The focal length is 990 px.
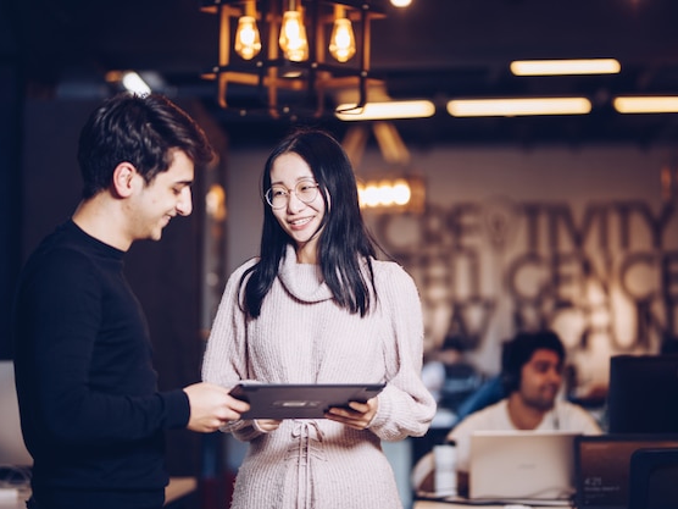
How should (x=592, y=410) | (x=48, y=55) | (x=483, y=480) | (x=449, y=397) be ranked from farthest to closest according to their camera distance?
(x=449, y=397) → (x=592, y=410) → (x=48, y=55) → (x=483, y=480)

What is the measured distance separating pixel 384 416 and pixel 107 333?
0.70 meters

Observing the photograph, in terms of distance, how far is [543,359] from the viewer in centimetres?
515

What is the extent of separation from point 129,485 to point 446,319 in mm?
8329

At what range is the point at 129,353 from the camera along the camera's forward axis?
205 cm

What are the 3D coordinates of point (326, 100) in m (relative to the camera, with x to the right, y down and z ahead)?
(-0.12, -1.41, 9.13)

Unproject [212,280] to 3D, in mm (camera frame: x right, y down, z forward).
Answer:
(-1254, 254, 9859)

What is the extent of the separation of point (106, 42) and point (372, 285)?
14.0 feet

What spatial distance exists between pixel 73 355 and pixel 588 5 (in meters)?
4.98

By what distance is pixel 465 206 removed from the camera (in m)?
10.3

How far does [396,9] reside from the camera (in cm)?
621

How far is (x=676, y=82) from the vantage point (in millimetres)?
8516

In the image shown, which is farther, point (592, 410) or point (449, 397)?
point (449, 397)

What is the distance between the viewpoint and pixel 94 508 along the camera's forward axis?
1997 mm

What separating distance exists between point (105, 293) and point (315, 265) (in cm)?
69

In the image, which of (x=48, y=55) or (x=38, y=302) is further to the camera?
(x=48, y=55)

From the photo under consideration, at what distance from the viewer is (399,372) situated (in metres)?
2.47

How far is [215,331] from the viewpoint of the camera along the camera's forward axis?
255cm

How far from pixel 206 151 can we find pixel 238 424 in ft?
2.22

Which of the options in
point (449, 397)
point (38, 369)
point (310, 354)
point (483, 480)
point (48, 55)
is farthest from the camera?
point (449, 397)

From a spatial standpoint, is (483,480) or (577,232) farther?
(577,232)

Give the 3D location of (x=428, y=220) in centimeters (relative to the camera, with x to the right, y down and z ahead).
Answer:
(94, -36, 1036)

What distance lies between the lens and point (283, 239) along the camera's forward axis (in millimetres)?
2594
